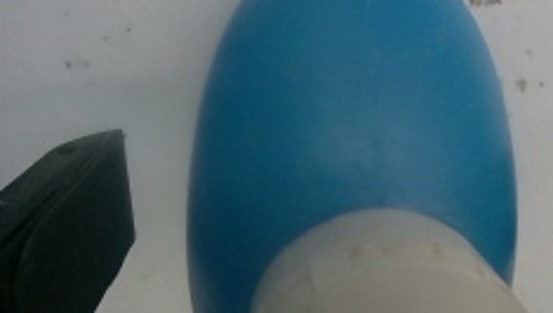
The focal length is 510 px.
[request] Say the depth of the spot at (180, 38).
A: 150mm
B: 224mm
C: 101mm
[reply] B
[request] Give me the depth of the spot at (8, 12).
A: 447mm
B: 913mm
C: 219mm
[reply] C
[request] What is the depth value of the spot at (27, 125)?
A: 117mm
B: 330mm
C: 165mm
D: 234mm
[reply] D
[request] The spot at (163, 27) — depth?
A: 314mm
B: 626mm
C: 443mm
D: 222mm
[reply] D
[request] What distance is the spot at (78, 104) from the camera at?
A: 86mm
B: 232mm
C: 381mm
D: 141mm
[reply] B
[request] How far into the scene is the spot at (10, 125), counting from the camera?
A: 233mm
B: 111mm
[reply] A
